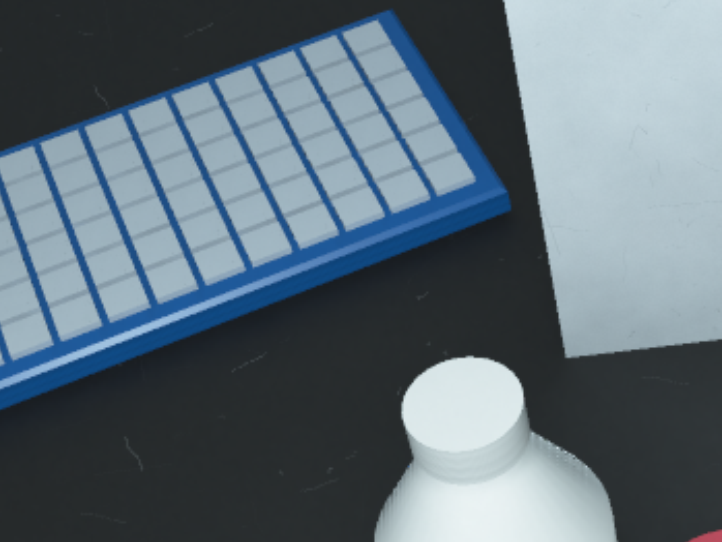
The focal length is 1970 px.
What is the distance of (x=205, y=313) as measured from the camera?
2.460 ft

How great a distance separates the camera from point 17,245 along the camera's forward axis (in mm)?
786

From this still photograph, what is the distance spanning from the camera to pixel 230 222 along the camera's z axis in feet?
2.546

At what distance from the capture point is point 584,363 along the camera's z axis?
0.710 metres

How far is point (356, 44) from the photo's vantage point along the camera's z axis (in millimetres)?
833

